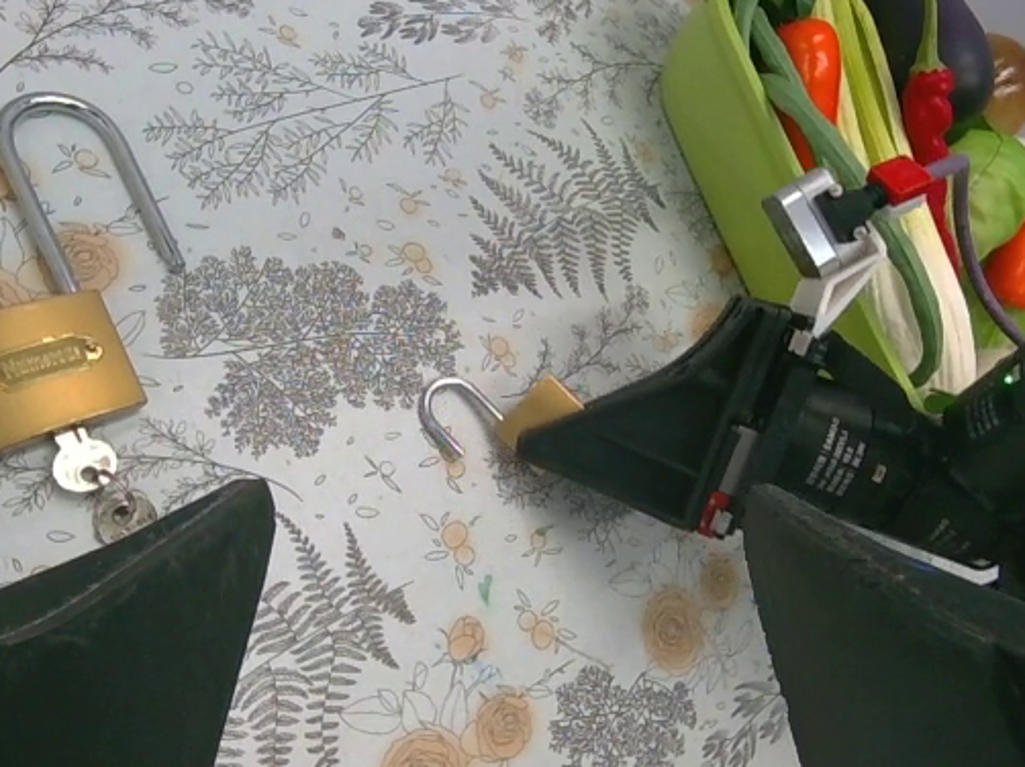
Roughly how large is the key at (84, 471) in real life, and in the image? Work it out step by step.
Physical size ≈ 2.0 cm
Opposite edges: (83, 493), (86, 433)
Apparent size = √((86 − 83)² + (493 − 433)²) = 60 px
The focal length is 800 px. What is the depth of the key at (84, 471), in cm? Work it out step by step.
Depth = focal length × physical size / apparent size = 800 × 2.0 / 60 = 26.7 cm
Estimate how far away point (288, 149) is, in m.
0.355
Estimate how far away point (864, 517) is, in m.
0.327
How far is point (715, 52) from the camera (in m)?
0.434
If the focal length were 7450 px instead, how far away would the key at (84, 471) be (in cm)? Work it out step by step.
Depth = focal length × physical size / apparent size = 7450 × 2.0 / 60 = 248.3 cm
